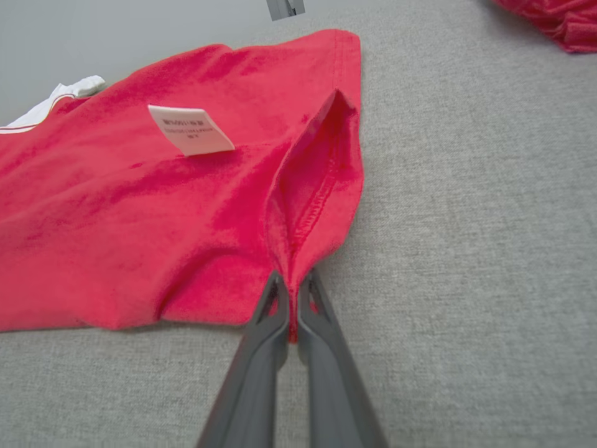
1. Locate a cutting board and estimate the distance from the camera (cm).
This photo doesn't show any cutting board.
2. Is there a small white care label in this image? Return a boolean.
True
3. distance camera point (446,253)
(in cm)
Close to 12.0 cm.
